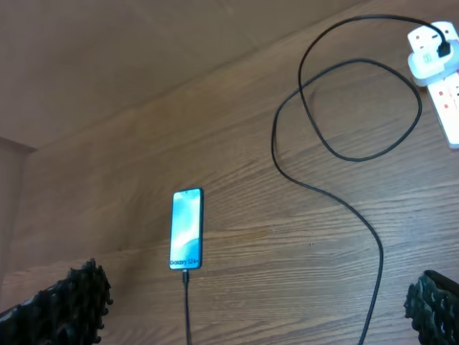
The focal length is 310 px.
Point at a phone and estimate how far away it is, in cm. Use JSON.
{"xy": [187, 202], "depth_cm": 64.0}
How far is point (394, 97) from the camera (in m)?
0.512
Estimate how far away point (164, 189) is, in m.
0.691
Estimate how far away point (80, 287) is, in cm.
8.0
